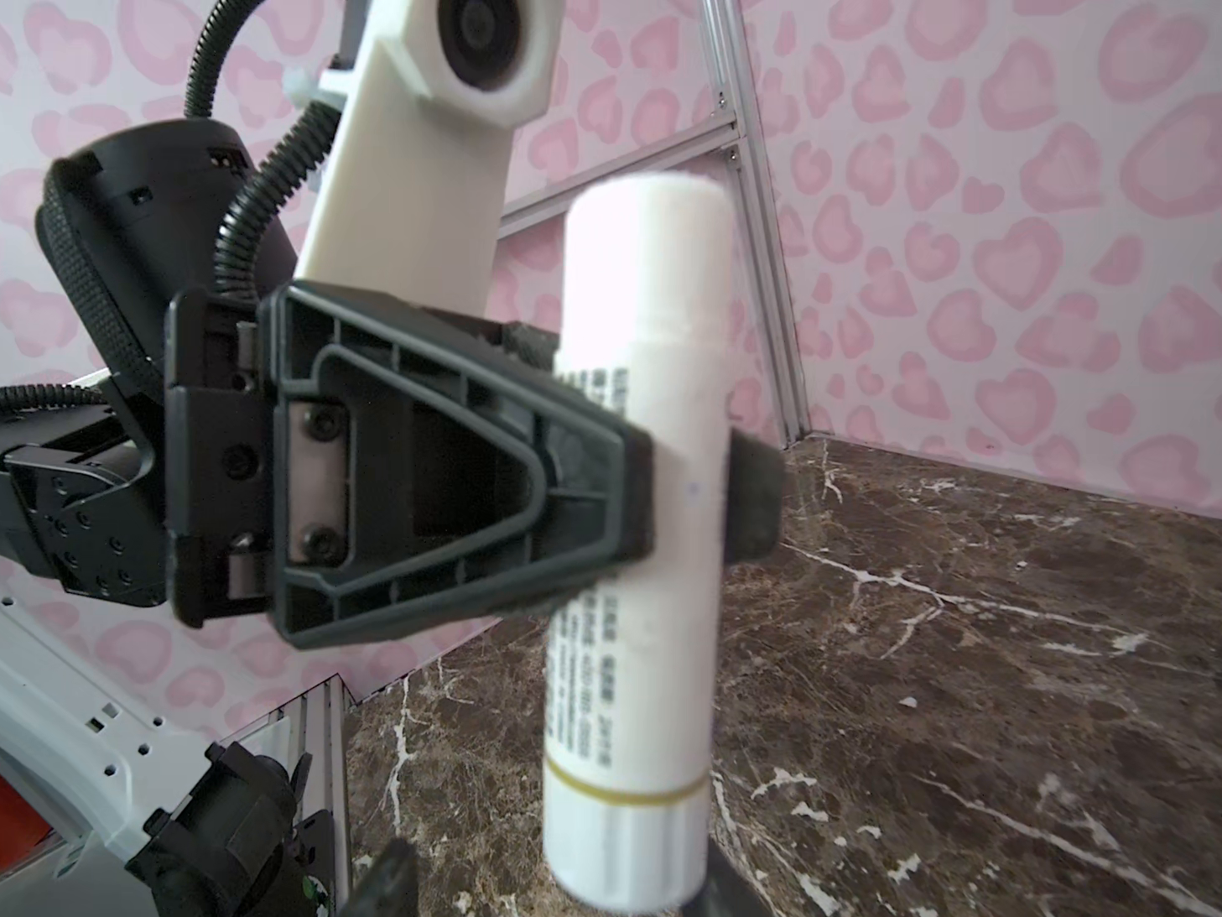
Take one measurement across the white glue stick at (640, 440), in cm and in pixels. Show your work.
Actual size ≈ 8.9 cm
Opposite edges: (626, 913), (649, 175)
Size in the image = √((649 − 626)² + (913 − 175)²) = 738 px
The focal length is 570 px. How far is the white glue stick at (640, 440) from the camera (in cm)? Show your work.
Distance = focal length × actual size ÷ size in the image = 570 × 8.9 ÷ 738 = 6.9 cm
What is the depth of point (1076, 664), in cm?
37.7
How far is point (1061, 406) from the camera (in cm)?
53.3
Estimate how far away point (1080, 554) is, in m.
0.452
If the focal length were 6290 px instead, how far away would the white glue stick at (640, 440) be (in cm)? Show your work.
Distance = focal length × actual size ÷ size in the image = 6290 × 8.9 ÷ 738 = 75.9 cm
